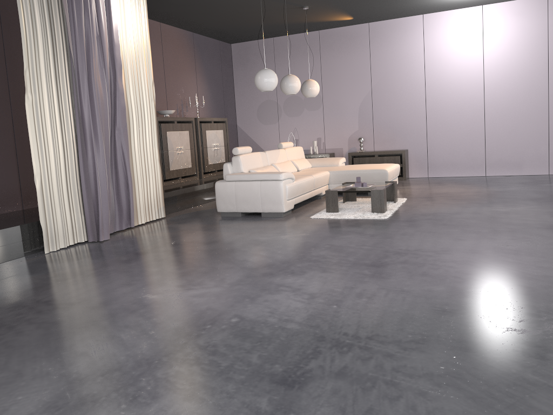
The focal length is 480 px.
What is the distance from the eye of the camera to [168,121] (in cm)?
783

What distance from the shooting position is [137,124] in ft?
19.0

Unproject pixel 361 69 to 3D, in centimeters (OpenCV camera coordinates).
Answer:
(165, -222, 931)

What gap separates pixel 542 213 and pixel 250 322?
3.78 metres

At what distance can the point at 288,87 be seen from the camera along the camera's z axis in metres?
6.89

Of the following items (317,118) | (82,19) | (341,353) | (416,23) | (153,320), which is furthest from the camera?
(317,118)

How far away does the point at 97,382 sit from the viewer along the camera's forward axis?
2.00 m

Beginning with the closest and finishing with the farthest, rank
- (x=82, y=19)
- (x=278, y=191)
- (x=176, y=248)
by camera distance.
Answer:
(x=176, y=248) < (x=82, y=19) < (x=278, y=191)

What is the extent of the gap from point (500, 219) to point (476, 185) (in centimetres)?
292

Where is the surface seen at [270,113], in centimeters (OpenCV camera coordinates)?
(-12, -149, 1017)

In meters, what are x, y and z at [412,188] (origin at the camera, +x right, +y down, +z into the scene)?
(2.15, 0.08, 7.58)

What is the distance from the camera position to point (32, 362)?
2.24 metres

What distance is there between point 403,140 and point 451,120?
0.93 metres

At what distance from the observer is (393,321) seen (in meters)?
2.44

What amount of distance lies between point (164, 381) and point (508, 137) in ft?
26.5

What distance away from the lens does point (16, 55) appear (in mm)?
5592

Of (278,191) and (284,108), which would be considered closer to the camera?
(278,191)

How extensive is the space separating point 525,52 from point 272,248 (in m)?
6.49

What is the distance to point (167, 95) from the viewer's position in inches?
325

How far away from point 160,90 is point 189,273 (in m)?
5.18

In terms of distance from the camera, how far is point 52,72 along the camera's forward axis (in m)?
4.65

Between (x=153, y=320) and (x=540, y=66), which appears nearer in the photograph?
(x=153, y=320)
